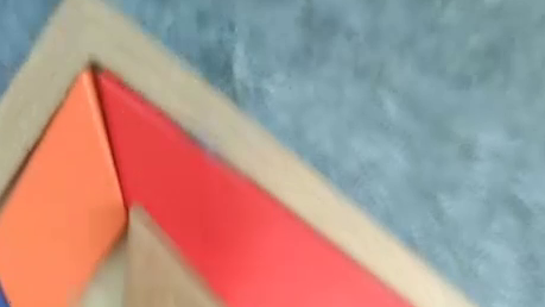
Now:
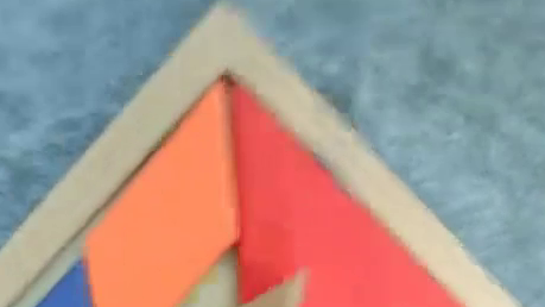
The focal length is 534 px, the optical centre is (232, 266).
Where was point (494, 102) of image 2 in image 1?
[384, 55]
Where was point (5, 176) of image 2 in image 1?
out of view
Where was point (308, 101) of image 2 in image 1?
[181, 80]
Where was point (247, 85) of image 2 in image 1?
[116, 69]
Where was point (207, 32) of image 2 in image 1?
[63, 18]
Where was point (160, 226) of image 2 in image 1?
[56, 217]
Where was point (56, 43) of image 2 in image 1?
out of view
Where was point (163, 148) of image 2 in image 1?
[43, 141]
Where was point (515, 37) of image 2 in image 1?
out of view
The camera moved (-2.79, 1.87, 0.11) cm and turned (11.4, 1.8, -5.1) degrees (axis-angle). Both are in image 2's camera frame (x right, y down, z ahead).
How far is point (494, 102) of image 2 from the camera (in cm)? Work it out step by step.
Match in image 1: (384, 55)
Lens distortion: small
With the camera's turn undone = (384, 55) rotated by (-11.4, -1.8, 5.1) degrees = (371, 184)
Disparity in x = 371 - 494 = -123 px
Pixels from centre = 371 - 232 = 139 px
Depth = (focal length * move right - pixels from centre * move ahead) / disparity = (534 * (-2.79) - 139 * 0.11) / (-123) = (-1489.86 - 15.29) / (-123) = -1505.15 / (-123) = 12.2 cm
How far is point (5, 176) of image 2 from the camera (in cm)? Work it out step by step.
Match in image 1: out of view, so can't triangulate
Depth: about 12.8 cm
